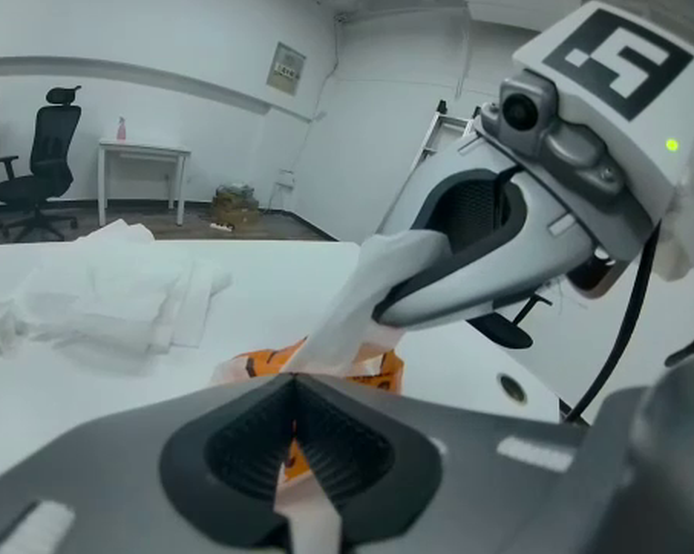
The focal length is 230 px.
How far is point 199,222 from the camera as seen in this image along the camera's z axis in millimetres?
1822

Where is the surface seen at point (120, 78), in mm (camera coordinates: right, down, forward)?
(-1671, -1609, 868)

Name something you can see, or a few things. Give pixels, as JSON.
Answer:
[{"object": "box", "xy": [383, 369]}]

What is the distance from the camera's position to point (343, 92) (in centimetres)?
219.0

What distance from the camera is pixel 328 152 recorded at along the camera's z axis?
8.027ft

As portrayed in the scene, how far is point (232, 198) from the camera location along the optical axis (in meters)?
2.002

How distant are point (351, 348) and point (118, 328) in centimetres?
17.7

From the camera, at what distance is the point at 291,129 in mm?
2358

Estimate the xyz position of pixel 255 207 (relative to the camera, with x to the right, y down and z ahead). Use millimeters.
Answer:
(-1015, -796, 2382)

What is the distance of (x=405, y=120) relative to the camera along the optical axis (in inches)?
76.39

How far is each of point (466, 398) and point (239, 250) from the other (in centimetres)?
38.6

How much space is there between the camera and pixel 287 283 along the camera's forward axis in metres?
0.321

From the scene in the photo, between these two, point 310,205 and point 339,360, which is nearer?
point 339,360

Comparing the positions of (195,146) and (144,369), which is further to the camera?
(195,146)

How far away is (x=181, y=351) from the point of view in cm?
16.3

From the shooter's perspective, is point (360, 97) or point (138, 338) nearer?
point (138, 338)

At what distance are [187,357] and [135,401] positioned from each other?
58 mm

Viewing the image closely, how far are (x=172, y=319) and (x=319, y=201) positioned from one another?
8.694 ft
